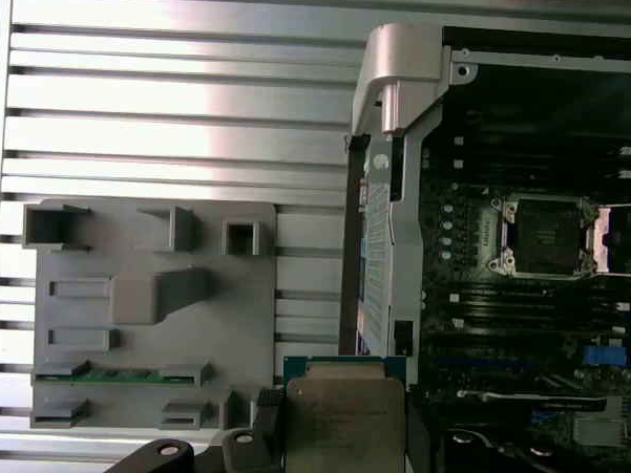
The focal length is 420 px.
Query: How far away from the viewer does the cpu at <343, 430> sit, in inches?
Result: 5.8 inches
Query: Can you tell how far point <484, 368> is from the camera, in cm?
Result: 34.7 centimeters
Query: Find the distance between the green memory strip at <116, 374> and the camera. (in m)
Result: 0.364 meters
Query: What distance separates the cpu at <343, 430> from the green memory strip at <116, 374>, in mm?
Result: 291 millimeters
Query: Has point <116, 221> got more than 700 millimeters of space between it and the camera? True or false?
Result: false
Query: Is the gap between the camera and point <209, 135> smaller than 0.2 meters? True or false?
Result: false
